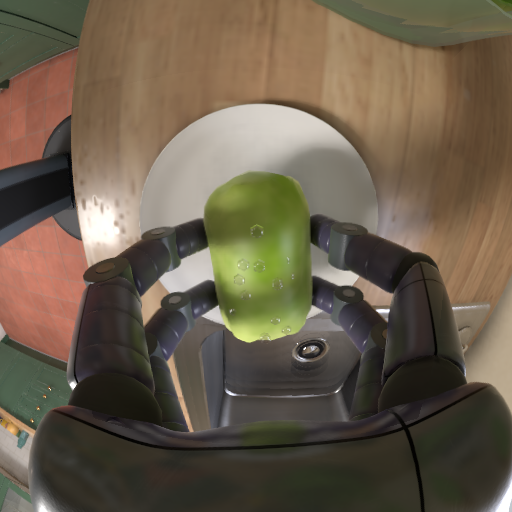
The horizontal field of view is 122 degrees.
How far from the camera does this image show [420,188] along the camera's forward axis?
18.7 cm

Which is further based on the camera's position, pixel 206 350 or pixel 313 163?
pixel 206 350

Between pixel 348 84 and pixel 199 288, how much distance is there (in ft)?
0.64

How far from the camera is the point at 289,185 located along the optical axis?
0.11m

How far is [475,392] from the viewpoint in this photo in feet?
0.08

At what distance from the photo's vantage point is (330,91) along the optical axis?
0.500ft

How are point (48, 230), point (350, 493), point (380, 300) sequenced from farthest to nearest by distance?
point (48, 230) > point (380, 300) > point (350, 493)

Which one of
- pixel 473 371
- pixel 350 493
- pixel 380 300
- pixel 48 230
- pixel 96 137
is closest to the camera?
pixel 350 493

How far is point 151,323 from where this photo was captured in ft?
0.39

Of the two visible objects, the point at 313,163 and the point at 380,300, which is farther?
the point at 380,300

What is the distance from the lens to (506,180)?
0.17 meters

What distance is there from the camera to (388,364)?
4.9cm

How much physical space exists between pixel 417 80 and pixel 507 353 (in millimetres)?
435

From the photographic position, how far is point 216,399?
0.46 metres

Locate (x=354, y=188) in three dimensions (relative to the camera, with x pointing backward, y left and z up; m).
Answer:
(-0.176, -0.079, 0.054)

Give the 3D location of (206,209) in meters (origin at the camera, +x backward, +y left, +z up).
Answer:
(-0.121, 0.026, 0.024)

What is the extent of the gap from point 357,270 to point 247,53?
175mm

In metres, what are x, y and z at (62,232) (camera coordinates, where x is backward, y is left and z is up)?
(-1.149, 1.205, 0.146)

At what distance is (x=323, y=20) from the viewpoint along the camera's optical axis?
0.12 meters

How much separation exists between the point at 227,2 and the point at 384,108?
0.16 meters

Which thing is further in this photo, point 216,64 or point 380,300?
point 380,300

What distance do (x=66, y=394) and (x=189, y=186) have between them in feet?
7.93

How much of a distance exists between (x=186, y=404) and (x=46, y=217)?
85.3cm
